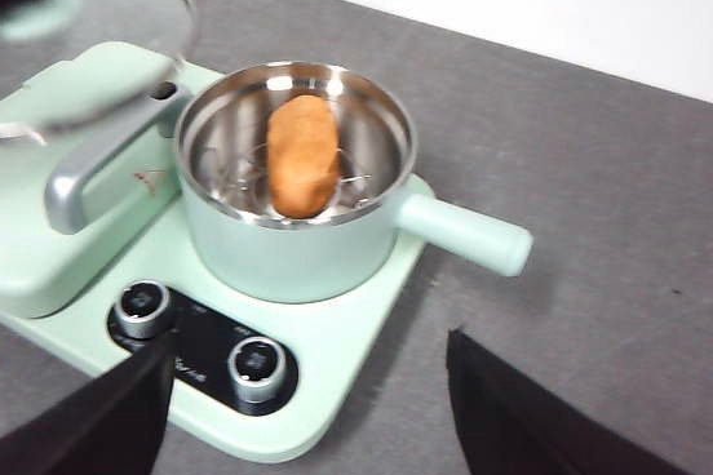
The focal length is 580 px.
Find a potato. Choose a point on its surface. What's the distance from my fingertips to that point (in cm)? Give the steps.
Where the fingertips would meet: at (314, 352), depth ≈ 12.3 cm
Potato: at (302, 154), depth ≈ 37.0 cm
Ahead = object depth - fingertip depth = 37.0 - 12.3 = 24.7 cm
Right of the fingertips ≈ -0.6 cm
Down from the fingertips ≈ -6.7 cm
Straight-line distance = √(ahead² + right² + down²) = √(24.7² + (-0.6)² + (-6.7)²) = 25.6 cm
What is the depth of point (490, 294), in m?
0.469
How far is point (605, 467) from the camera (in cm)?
7.3
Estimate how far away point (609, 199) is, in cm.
54.2
